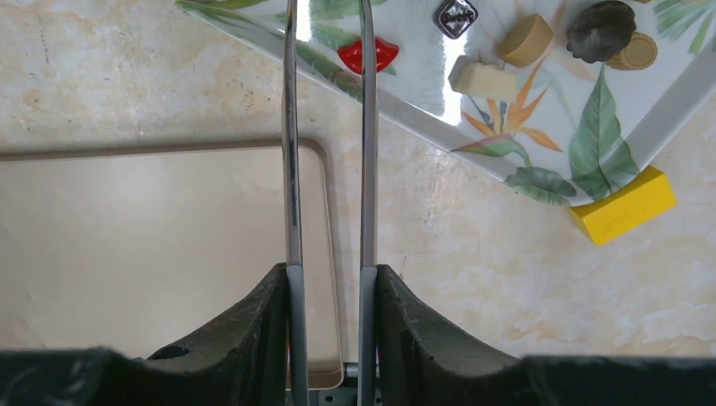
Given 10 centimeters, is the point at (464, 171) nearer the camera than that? No.
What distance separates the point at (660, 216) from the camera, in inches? Roughly 10.8 inches.
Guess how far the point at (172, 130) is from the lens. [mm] Roughly 251 millimeters.
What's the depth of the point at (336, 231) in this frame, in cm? Roughly 27.9 centimeters.
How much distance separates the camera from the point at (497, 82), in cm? Roughly 21.1 centimeters.
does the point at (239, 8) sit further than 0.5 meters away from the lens No.
